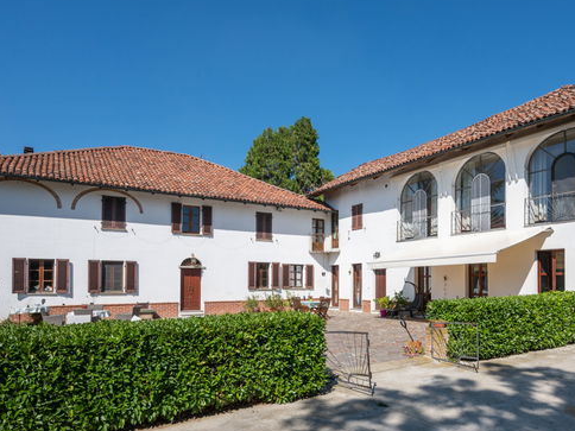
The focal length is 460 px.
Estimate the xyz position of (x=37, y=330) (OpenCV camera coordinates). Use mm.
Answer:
(-3012, 1398, 5880)

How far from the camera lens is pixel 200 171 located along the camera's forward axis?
25.2 meters

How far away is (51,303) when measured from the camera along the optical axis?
750 inches

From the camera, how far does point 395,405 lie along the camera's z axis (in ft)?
21.7

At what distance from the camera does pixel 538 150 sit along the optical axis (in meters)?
14.4

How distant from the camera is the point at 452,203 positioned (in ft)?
58.2

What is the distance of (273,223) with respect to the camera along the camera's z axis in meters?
24.8

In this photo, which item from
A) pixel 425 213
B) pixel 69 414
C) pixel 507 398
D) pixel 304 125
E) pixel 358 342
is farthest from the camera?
pixel 304 125

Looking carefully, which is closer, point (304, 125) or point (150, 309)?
point (150, 309)

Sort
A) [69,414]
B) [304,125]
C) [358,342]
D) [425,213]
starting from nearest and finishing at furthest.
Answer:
[69,414], [358,342], [425,213], [304,125]

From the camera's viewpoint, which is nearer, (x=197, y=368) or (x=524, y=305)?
(x=197, y=368)

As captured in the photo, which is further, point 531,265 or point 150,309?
point 150,309

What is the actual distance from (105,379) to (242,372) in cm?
178

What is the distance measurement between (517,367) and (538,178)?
794cm

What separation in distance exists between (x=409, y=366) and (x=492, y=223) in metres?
8.89

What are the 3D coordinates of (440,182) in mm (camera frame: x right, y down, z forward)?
(6374, -1385, 18423)

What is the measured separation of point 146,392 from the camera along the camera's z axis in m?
5.88

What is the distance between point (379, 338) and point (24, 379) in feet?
32.5

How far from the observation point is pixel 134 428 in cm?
597

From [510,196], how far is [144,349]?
44.2 ft

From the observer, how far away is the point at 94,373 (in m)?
5.63

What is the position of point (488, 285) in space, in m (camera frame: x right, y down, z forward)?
(7.26, 2.52, 15.82)

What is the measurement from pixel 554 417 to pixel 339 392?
10.3ft
